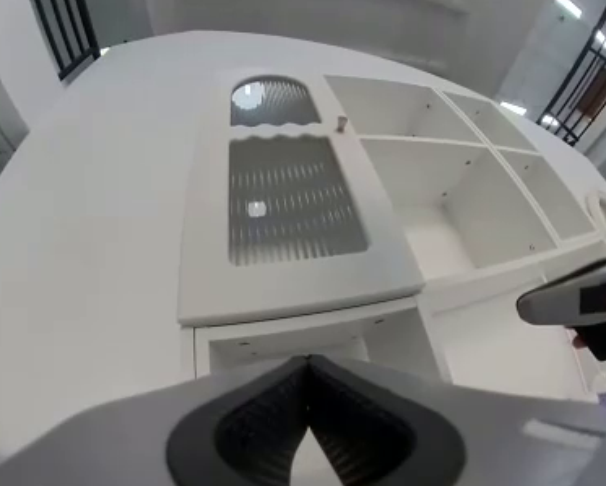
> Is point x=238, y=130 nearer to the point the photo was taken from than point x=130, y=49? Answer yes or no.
yes
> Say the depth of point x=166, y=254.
54.5 cm
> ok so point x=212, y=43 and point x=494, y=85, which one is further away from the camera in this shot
point x=494, y=85
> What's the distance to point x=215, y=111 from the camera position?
44.3 cm
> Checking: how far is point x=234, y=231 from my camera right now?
30.4 cm
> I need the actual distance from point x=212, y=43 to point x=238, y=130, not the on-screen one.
172.9 cm
